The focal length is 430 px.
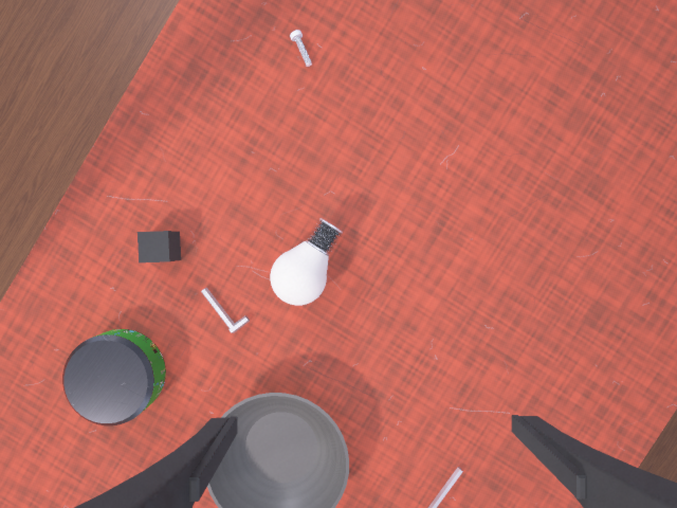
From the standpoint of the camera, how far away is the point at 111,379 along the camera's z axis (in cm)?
39.1

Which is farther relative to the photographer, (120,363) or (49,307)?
(49,307)

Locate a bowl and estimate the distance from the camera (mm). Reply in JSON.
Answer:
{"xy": [281, 456], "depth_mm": 424}

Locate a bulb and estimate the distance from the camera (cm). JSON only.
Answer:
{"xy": [304, 267], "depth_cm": 37.3}

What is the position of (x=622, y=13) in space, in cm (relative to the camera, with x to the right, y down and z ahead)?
(27.3, -23.1, 41.1)

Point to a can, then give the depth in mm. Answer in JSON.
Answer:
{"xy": [113, 377], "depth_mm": 391}

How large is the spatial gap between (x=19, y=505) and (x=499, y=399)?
0.493 meters

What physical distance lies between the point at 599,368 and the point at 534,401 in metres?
0.071

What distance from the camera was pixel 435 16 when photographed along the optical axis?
0.413 metres

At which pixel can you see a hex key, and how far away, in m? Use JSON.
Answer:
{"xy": [223, 314], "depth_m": 0.417}

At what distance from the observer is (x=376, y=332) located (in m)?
0.423

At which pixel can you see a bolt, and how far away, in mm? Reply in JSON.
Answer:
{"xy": [300, 46], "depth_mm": 407}

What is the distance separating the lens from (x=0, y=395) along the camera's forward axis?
0.428 m

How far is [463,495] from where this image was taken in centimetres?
42.7

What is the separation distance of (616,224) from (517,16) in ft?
0.731

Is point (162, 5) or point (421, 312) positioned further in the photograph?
point (162, 5)

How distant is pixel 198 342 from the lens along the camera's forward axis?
0.425 m

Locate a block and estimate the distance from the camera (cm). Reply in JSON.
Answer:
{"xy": [159, 247], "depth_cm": 39.4}

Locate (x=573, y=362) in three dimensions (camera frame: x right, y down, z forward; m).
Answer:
(0.232, 0.107, 0.422)

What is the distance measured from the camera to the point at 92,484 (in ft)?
1.412

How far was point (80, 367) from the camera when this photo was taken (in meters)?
0.391

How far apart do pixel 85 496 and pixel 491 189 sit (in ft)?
1.664

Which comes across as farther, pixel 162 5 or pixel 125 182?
pixel 162 5
